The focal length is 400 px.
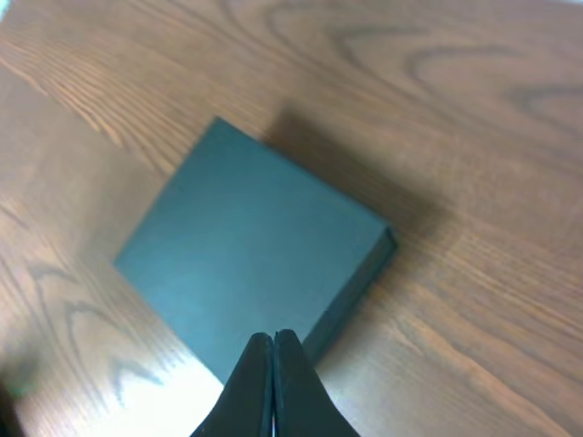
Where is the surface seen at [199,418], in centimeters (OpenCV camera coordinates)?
(-9.6, 20.8, 40.4)

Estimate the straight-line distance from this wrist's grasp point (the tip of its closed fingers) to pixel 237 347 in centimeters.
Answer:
23.8

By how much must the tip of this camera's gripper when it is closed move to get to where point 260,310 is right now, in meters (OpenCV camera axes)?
(-0.019, 0.040, 0.224)

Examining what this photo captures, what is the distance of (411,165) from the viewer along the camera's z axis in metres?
0.390

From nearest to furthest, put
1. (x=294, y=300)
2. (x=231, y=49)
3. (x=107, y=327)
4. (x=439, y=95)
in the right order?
1. (x=294, y=300)
2. (x=439, y=95)
3. (x=107, y=327)
4. (x=231, y=49)

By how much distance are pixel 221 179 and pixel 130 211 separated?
0.204 m

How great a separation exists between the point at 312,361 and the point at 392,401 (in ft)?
0.248

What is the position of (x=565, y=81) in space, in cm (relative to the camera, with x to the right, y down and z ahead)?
(24.2, -12.1, 36.1)

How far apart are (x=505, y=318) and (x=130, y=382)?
1.287 feet

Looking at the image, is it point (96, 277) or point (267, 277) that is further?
point (96, 277)

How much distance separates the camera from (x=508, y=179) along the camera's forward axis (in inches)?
14.06

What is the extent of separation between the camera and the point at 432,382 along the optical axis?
0.339 meters

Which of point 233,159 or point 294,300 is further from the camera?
point 233,159

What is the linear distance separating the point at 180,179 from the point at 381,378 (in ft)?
0.858

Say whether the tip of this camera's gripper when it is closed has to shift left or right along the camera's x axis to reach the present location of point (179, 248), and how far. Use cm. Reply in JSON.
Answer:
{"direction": "left", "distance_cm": 9.8}

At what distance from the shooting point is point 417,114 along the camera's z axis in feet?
1.313

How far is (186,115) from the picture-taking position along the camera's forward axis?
0.507 meters

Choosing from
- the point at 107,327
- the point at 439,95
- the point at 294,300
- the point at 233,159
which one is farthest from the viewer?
the point at 107,327

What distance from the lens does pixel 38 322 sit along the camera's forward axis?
1.695ft

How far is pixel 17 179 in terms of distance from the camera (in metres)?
0.606

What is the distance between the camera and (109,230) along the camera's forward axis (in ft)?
1.667

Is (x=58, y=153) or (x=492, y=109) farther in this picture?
(x=58, y=153)

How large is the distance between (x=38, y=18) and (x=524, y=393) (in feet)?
2.988

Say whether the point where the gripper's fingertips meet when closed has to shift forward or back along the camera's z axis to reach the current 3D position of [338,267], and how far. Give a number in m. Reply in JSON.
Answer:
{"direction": "forward", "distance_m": 0.210}

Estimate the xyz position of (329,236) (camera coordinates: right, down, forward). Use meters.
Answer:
(0.030, 0.014, 0.313)

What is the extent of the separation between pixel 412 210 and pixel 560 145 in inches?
5.22

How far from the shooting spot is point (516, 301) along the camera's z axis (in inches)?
13.10
